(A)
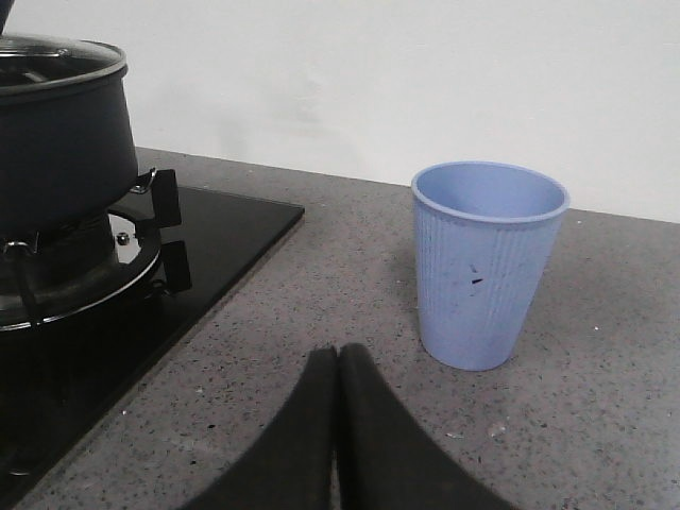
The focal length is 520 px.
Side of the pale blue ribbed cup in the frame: right.
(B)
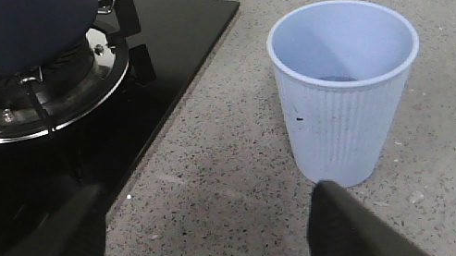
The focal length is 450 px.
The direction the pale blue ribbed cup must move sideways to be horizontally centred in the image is left.
